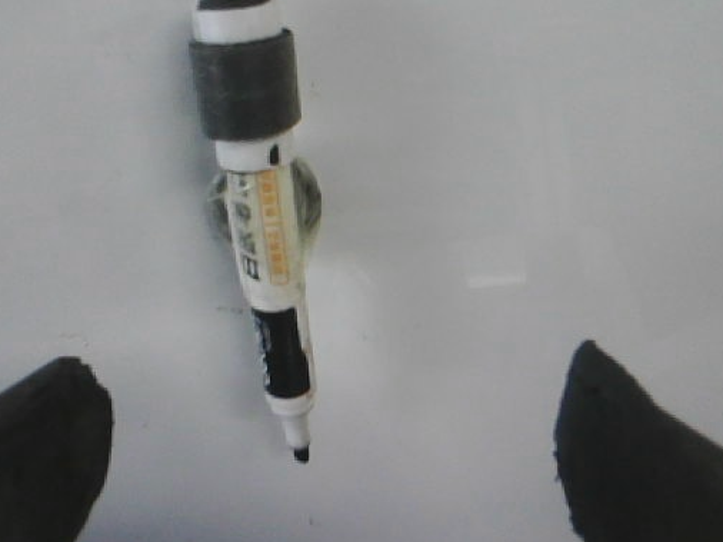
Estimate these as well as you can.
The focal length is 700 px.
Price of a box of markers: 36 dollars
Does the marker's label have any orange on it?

Yes, it does.

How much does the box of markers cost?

The box of markers costs 36 dollars.

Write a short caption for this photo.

A marker seen against a pale, shiny surface, with dark gripper fingers in the lower corners.

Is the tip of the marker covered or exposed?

Exposed.

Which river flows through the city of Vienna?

The Danube flows through Vienna.

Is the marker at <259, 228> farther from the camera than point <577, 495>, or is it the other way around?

The marker at <259, 228>

